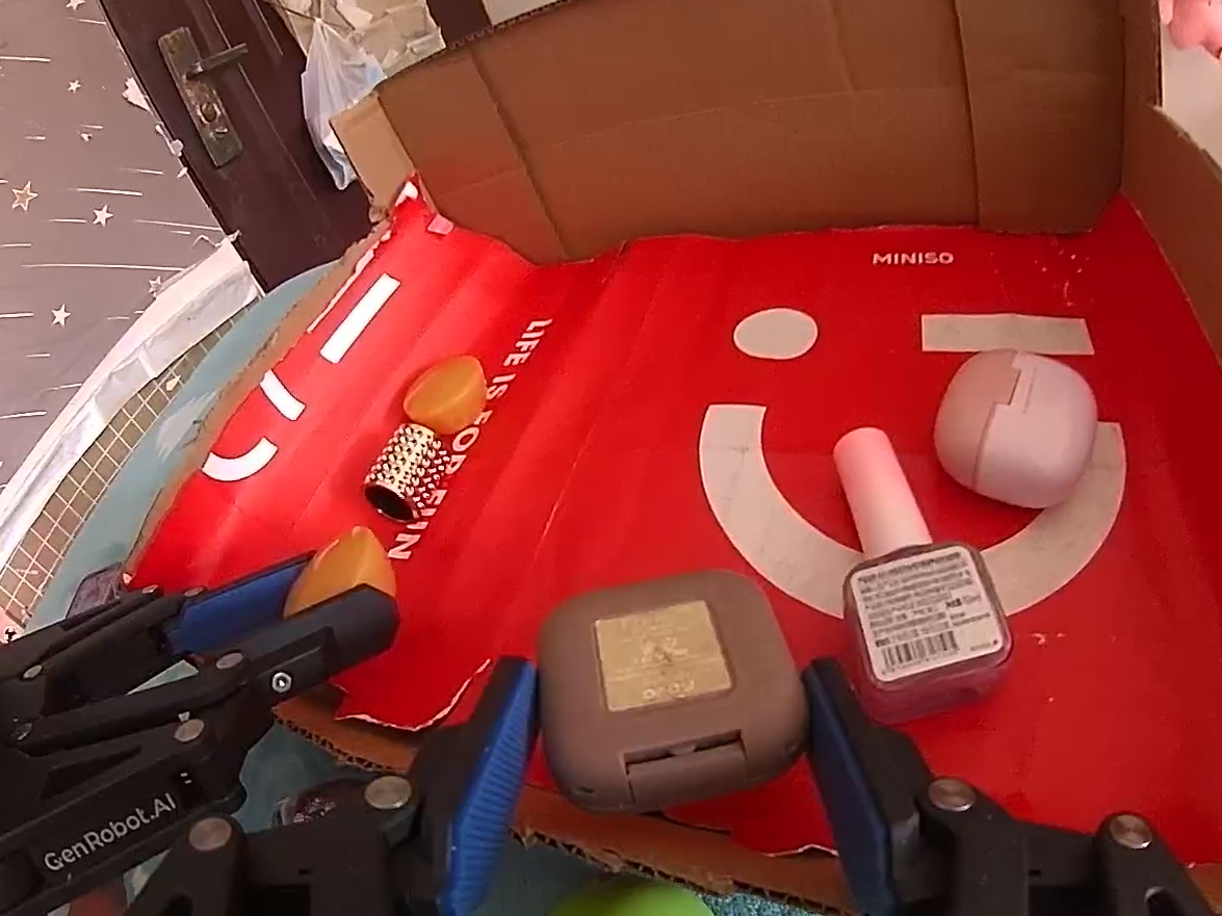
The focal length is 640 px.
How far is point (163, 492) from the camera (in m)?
0.193
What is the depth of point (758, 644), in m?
0.114
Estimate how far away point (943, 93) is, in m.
0.196
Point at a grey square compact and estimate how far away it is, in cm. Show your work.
Location: (667, 684)
Edges: (541, 716), (795, 667)
Span in the image = √((795 − 541)² + (716 − 667)²) = 259 px
Actual span ≈ 4.6 cm
Distance = focal length × actual span ÷ span in the image = 640 × 4.6 ÷ 259 = 11.4 cm
